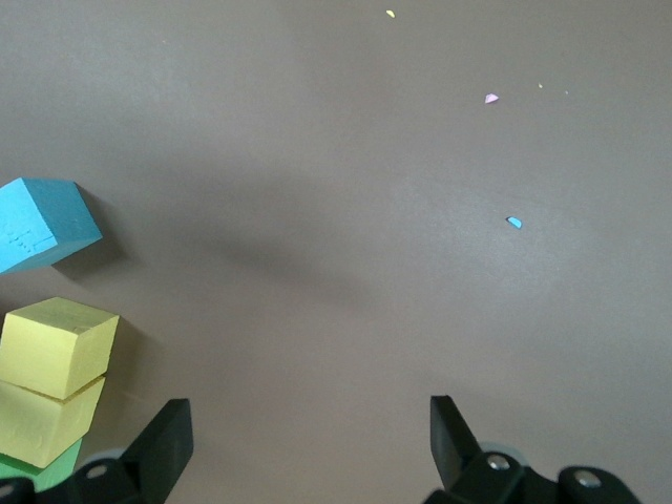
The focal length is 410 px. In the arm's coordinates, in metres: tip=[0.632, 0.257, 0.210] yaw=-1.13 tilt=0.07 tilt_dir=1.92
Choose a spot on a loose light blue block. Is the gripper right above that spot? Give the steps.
Loose light blue block: pixel (42, 223)
Where the gripper would land: (341, 293)
Error right in the image ≈ -0.234 m
Error up in the image ≈ 0.068 m
Image right, in the arm's axes = (cos(yaw), sin(yaw)) = (cos(-1.13), sin(-1.13)) = (0.427, -0.904)
Image up, in the arm's axes = (-sin(yaw), cos(yaw)) = (0.904, 0.427)
Move = error right * image right + error up * image up = -0.234 * (0.427, -0.904) + 0.068 * (0.904, 0.427) = (-0.038, 0.241) m
Goal = tip + move = (0.632, 0.257) + (-0.038, 0.241) = (0.594, 0.498) m
Distance to move = sqrt((-0.038)^2 + 0.241^2) = 0.244 m
Lined up (within 0.02 m)? 0.244 >= 0.02, so no
